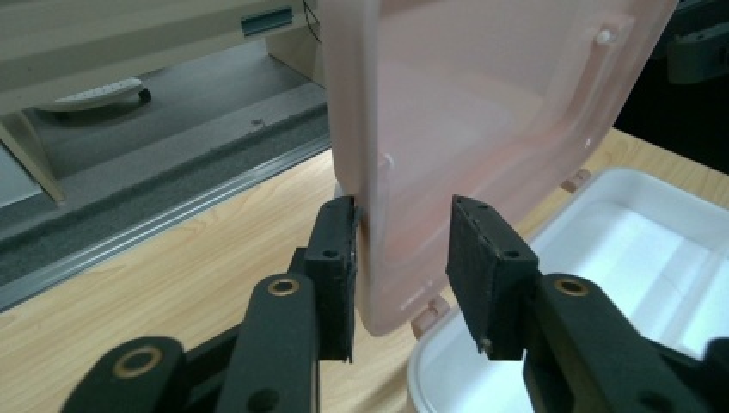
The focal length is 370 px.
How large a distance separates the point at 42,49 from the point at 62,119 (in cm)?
69.1

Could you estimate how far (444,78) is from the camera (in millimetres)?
164

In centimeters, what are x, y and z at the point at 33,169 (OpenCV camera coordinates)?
(-101.6, -11.4, 113.5)

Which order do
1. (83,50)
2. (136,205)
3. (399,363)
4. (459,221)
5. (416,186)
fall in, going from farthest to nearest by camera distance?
1. (136,205)
2. (83,50)
3. (399,363)
4. (416,186)
5. (459,221)

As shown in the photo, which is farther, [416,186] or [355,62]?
[416,186]

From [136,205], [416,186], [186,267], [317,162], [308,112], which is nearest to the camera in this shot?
[416,186]

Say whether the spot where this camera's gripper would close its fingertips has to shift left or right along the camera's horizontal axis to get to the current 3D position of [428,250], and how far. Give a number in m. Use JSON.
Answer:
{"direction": "right", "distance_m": 0.022}

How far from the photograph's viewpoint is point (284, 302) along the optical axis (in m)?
0.065

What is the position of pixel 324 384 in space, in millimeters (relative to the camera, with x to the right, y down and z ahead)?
(-30, 132, 276)

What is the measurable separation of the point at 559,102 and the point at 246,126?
1.457 m

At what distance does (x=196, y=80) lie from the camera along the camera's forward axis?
180.3 centimetres

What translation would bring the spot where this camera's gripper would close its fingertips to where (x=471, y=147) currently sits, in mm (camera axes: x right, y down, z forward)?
(48, -39, 87)

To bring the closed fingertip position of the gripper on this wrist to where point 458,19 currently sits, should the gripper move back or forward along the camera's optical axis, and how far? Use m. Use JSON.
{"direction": "forward", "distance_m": 0.038}

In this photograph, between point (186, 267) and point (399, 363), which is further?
point (186, 267)

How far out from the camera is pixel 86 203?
4.058 feet

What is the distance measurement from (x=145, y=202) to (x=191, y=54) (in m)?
0.528

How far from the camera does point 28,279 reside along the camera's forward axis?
103.1cm

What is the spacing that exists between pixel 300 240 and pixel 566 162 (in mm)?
244

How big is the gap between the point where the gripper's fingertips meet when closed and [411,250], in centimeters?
6.6

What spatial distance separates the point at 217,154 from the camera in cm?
141.2

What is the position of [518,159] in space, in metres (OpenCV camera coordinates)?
(0.093, -0.029, 0.225)

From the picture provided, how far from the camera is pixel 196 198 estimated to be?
125.2 centimetres

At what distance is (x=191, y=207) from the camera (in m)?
1.223

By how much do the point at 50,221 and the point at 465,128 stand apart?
1.449 metres

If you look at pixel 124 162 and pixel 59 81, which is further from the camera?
pixel 124 162

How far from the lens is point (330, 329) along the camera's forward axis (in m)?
0.077

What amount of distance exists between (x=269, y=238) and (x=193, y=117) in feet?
4.663
